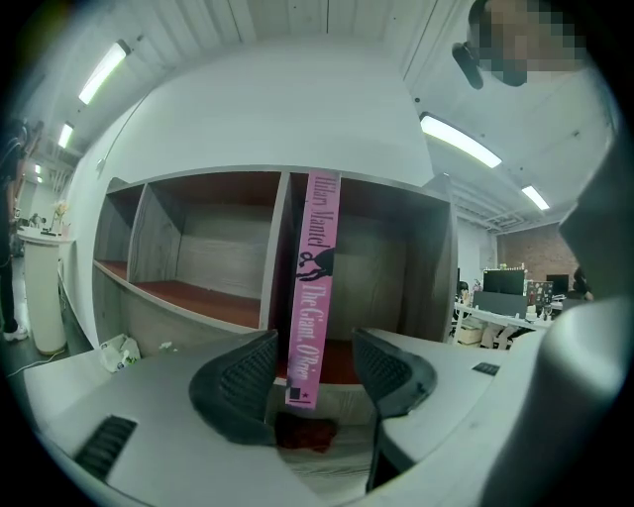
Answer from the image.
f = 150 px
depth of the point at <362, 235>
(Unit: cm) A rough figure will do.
~31cm.
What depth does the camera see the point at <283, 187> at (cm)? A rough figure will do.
~18cm.
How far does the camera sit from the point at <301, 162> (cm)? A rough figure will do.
~33cm.
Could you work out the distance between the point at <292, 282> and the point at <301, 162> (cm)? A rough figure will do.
~28cm.
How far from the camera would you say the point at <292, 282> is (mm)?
~291mm.
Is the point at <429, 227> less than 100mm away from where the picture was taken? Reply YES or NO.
NO.
